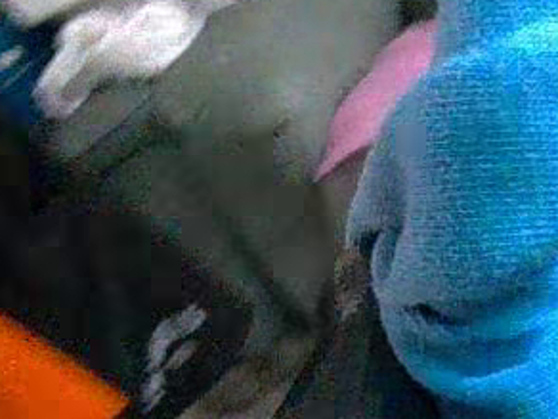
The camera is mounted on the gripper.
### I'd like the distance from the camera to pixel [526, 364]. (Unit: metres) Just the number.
0.058

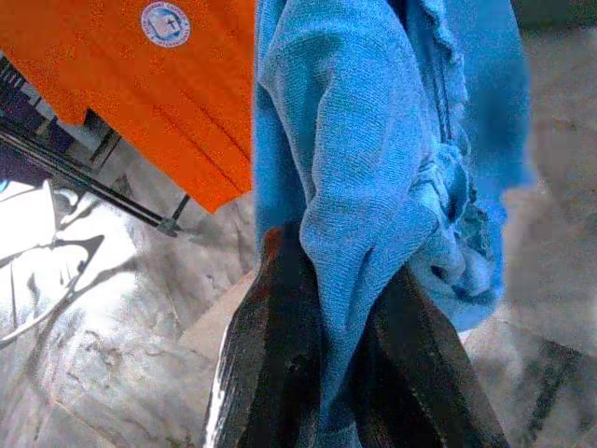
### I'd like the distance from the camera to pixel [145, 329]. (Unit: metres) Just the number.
1.083

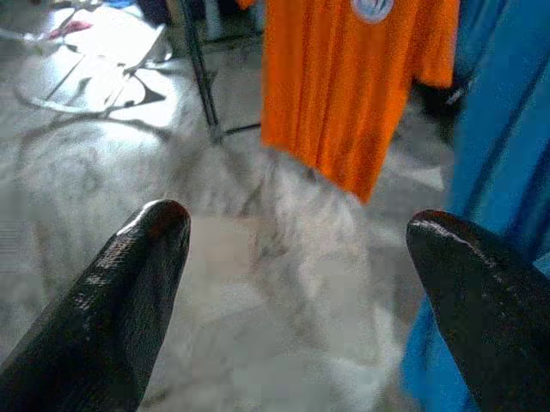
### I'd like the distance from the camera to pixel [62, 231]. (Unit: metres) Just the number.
0.958

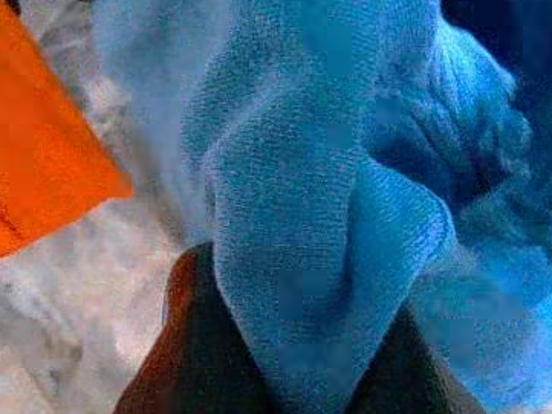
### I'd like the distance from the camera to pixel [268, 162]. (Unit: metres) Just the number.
0.064

